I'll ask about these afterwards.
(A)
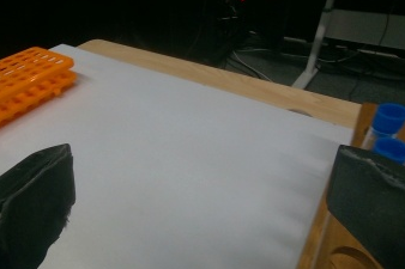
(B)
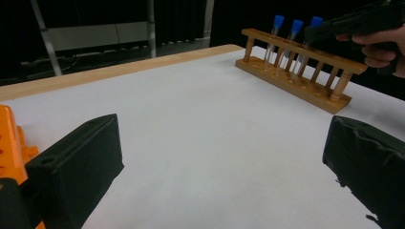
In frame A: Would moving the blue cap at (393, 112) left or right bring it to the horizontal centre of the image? left
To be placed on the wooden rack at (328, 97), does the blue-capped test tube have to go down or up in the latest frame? down
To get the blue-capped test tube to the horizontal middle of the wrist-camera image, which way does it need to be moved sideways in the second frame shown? left
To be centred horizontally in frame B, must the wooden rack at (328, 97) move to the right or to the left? left
